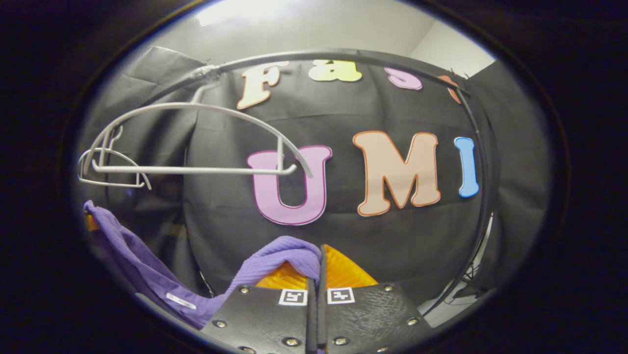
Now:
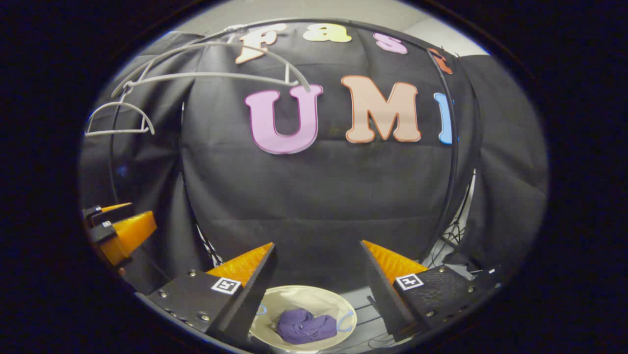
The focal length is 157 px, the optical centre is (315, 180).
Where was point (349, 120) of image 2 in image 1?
[361, 190]
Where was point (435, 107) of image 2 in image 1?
[455, 156]
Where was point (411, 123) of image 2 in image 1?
[431, 183]
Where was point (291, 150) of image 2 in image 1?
[298, 222]
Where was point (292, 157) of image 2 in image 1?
[298, 227]
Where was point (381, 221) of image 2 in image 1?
hidden
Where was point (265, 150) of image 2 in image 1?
[269, 219]
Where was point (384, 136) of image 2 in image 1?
[401, 205]
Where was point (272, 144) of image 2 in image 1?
[276, 214]
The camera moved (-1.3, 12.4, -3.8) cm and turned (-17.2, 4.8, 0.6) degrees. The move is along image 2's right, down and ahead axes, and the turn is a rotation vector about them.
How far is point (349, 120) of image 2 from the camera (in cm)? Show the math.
Match in image 1: (361, 190)
Lens distortion: too large to triangulate
Depth by eye ≈ 52.4 cm
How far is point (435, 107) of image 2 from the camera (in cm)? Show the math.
Match in image 1: (455, 156)
Lens distortion: too large to triangulate
Depth by eye ≈ 49.6 cm
